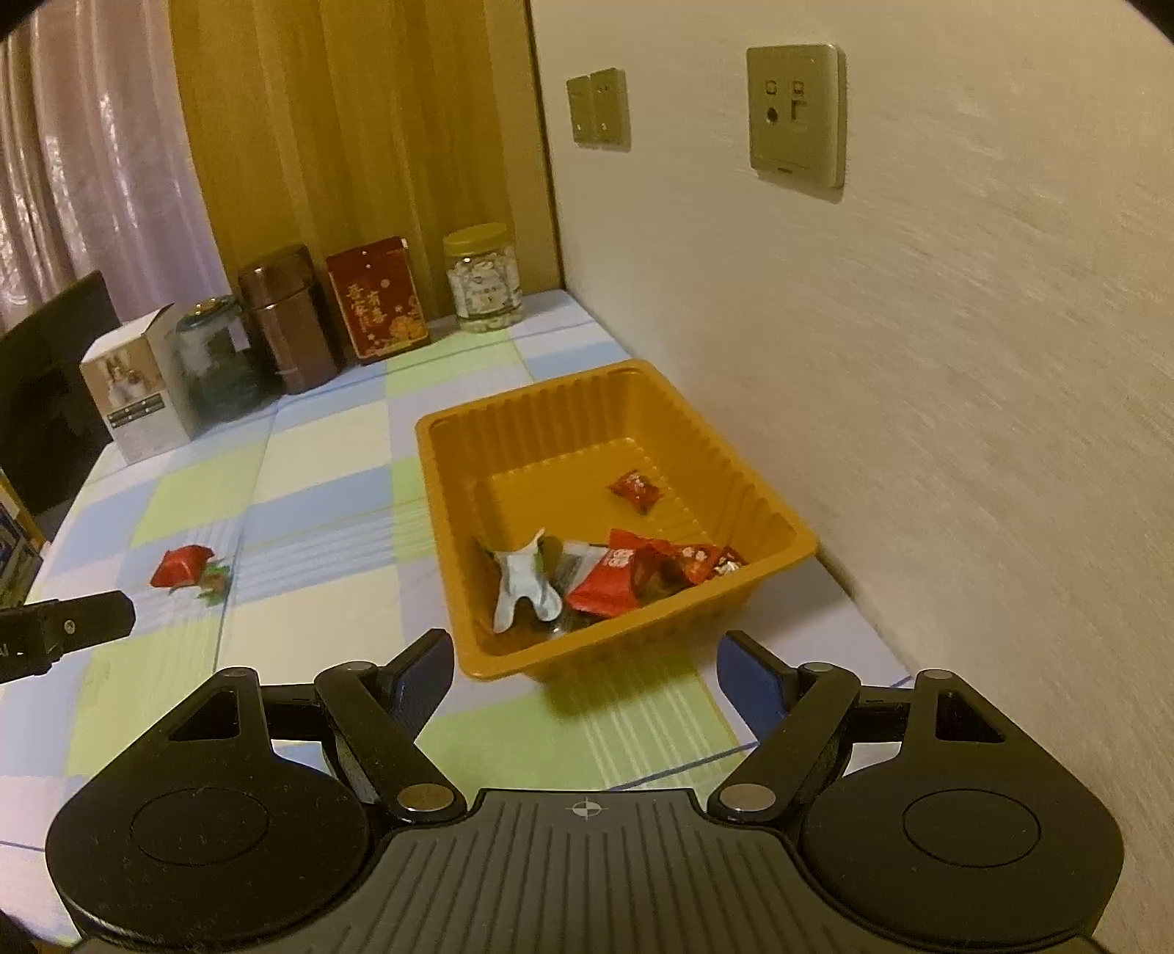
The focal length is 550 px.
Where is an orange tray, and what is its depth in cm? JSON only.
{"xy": [519, 461], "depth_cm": 48.6}
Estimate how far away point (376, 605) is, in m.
0.388
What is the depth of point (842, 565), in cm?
34.8
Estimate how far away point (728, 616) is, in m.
0.344
